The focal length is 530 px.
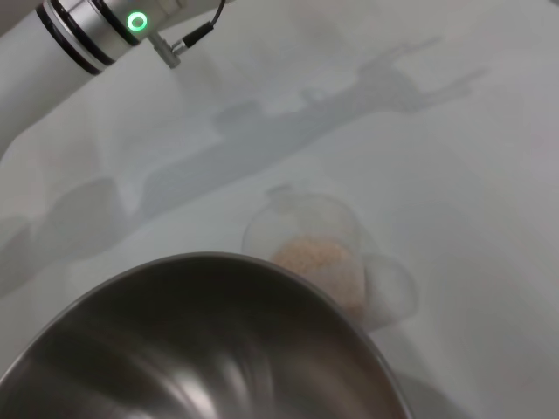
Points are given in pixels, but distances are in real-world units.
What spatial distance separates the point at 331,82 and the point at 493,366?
0.312m

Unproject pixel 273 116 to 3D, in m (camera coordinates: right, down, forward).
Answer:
(-0.011, -0.090, 0.507)

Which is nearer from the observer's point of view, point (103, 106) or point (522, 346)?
point (522, 346)

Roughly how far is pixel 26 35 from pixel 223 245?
0.639 feet

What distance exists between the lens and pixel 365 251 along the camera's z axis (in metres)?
0.382

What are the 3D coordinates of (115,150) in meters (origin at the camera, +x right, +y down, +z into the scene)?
(-0.168, -0.060, 0.526)

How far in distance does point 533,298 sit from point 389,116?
0.674 feet

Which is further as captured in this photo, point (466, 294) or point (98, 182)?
point (98, 182)

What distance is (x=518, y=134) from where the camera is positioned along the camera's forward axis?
1.389ft

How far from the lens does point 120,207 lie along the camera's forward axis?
0.470 meters

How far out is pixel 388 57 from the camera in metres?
0.527

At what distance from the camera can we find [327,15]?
60.3cm

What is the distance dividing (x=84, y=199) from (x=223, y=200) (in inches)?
5.41

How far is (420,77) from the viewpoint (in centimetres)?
49.6

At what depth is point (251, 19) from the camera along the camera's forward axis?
63.4cm

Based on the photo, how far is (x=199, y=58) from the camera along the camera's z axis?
605 mm

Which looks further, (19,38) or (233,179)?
(233,179)

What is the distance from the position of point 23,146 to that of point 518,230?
0.487 meters

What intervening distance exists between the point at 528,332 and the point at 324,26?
39.9 centimetres

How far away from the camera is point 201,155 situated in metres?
0.492

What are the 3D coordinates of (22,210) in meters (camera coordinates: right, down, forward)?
(-0.244, 0.000, 0.495)
